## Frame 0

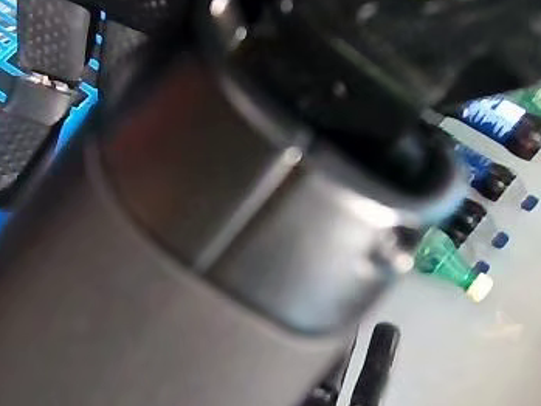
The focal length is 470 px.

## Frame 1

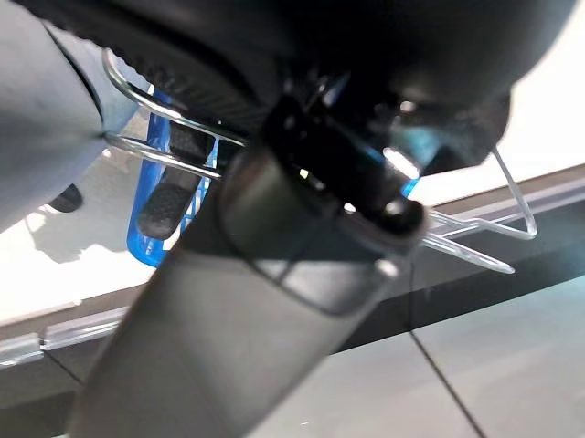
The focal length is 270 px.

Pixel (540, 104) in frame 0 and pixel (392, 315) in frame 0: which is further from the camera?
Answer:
Between pixel (540, 104) in frame 0 and pixel (392, 315) in frame 0, the one lying at greater depth is pixel (540, 104) in frame 0.
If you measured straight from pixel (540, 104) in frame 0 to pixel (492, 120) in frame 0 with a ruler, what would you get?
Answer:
The Euclidean distance from pixel (540, 104) in frame 0 to pixel (492, 120) in frame 0 measures 35.3 centimeters.
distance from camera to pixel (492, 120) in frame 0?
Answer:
Measured from the camera, pixel (492, 120) in frame 0 is 60.6 centimeters away.
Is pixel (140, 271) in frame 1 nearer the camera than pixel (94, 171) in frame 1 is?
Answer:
No.
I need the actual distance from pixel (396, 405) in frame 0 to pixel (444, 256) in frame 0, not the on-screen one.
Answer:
Pixel (396, 405) in frame 0 and pixel (444, 256) in frame 0 sit about 23.0 centimeters from each other.
